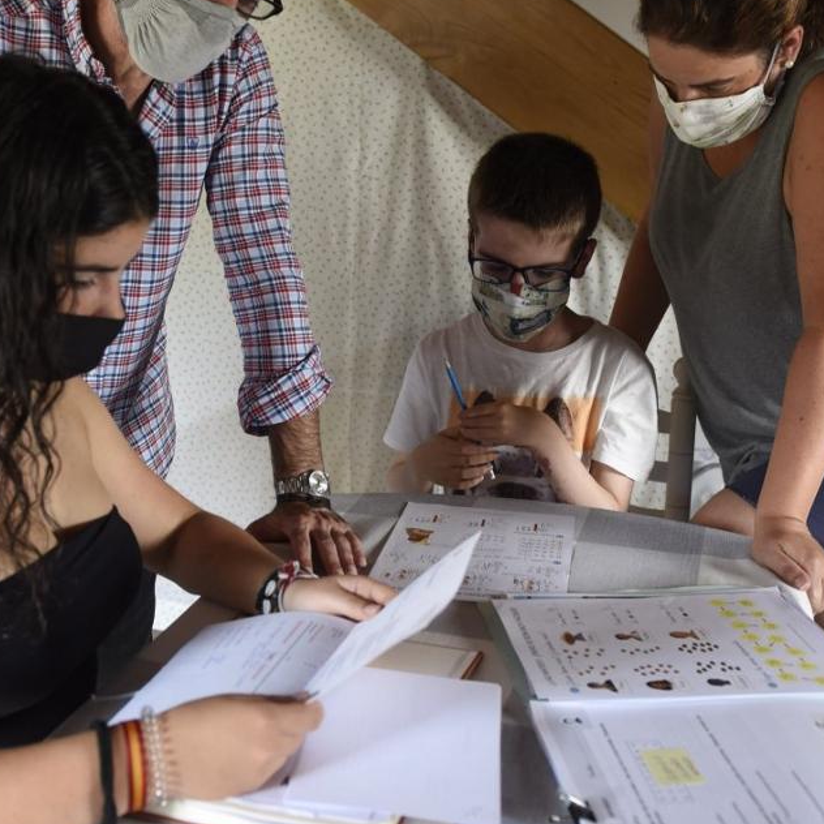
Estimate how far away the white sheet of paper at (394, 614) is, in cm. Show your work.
Edge pixels: (304, 693), (470, 561)
True size: about 14.8 cm
Size in the image = sqrt((470 - 304)^2 + (693 - 561)^2) = 212 px
Focal length: about 1130 px
Distance = focal length * true size / size in the image = 1130 * 14.8 / 212 = 78.9 cm
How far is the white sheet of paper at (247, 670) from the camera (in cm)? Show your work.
Edge pixels: (112, 721), (352, 623)
True size: about 20.5 cm
Size in the image = sqrt((352 - 112)^2 + (721 - 623)^2) = 259 px
Distance = focal length * true size / size in the image = 1130 * 20.5 / 259 = 89.4 cm
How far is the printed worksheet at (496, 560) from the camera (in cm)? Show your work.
Edge pixels: (382, 546), (572, 560)
True size: about 21.2 cm
Size in the image = sqrt((572 - 382)^2 + (560 - 546)^2) = 191 px
Distance = focal length * true size / size in the image = 1130 * 21.2 / 191 = 125.4 cm
